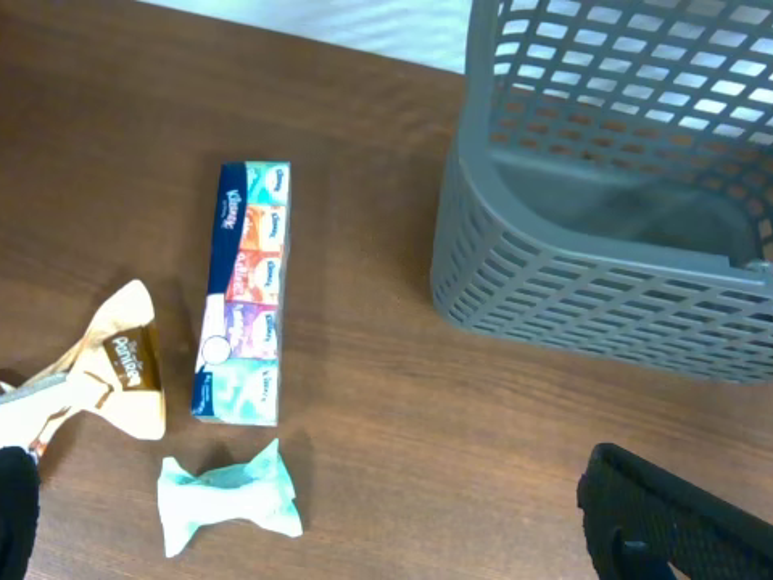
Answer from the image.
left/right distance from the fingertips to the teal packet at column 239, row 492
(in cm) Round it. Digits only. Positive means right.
-8
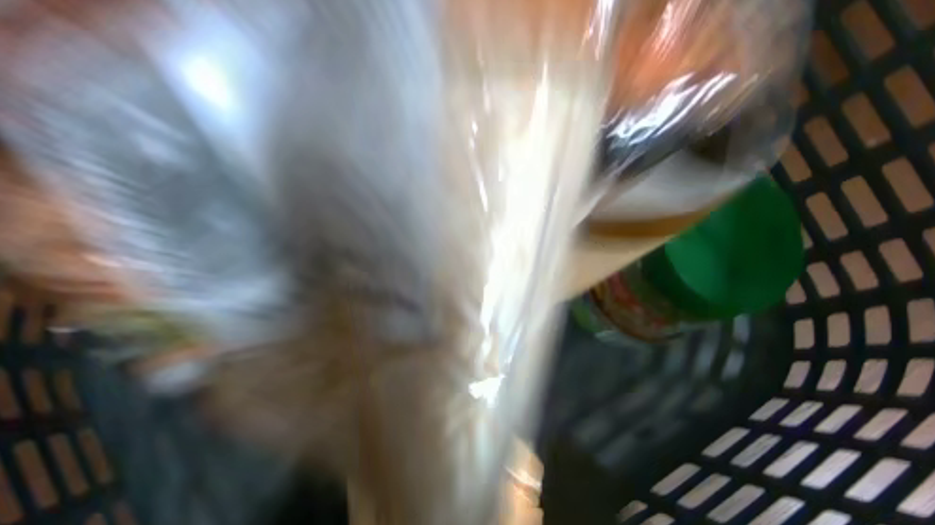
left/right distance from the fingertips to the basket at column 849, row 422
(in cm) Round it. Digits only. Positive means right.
+17
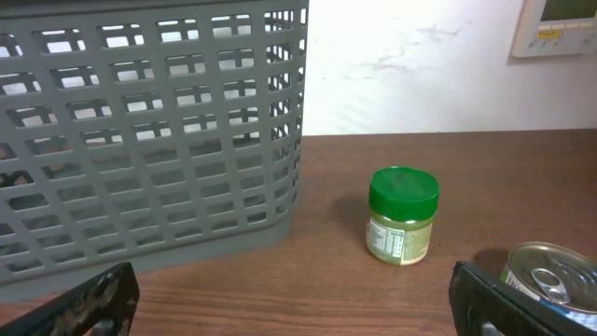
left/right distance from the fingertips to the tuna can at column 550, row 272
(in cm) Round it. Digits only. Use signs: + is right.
+22
